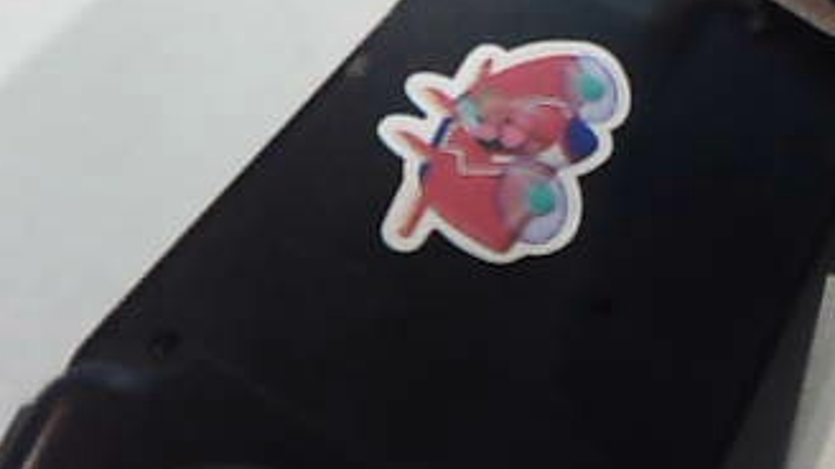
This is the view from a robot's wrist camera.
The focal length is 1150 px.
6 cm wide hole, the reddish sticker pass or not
Yes.
